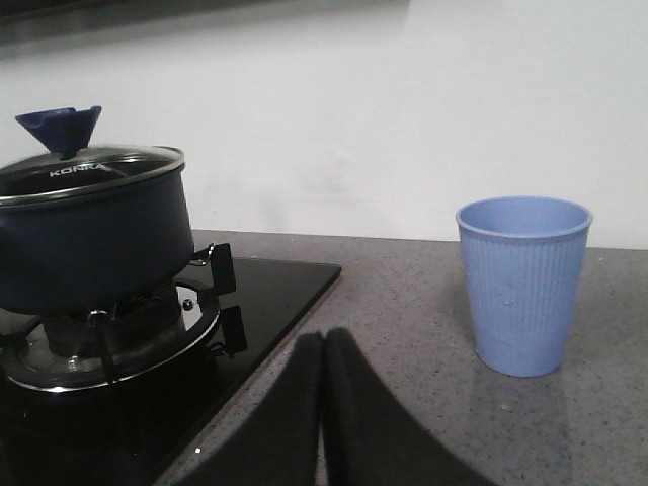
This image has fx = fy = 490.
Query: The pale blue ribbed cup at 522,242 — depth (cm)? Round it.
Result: Roughly 29 centimeters from the viewpoint.
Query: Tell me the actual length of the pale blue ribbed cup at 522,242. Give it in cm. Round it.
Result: Around 12 centimeters, longest side.
